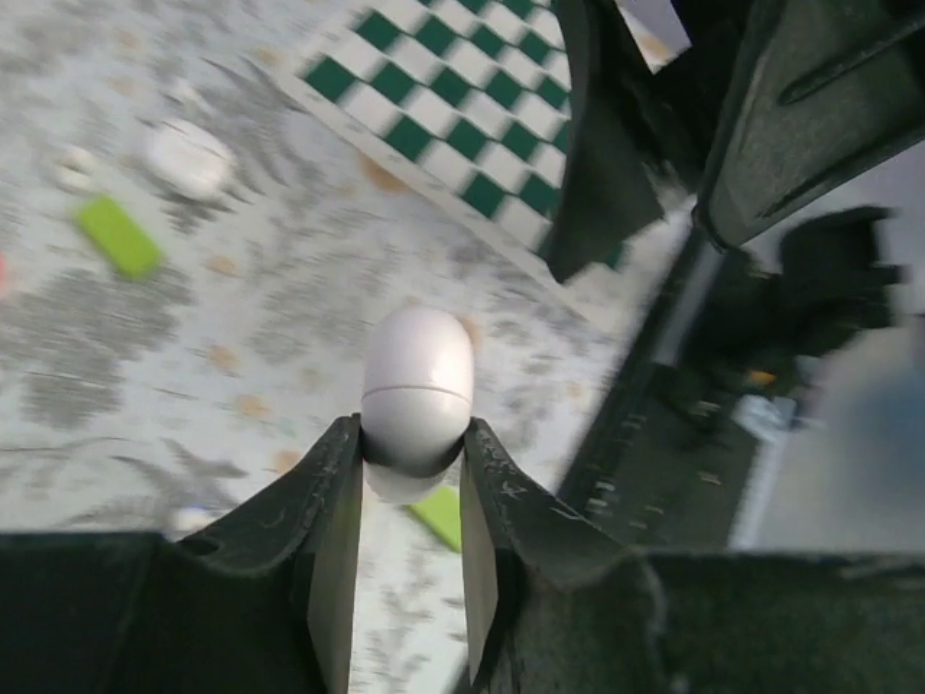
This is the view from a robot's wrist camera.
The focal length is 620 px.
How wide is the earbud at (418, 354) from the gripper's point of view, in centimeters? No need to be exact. Around 2cm, I'd say.
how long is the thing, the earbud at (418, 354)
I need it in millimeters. About 43mm, I think.
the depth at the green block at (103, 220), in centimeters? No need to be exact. Approximately 37cm.
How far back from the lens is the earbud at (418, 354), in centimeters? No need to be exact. That's 13cm.
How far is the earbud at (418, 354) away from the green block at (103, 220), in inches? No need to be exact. It's about 12in.
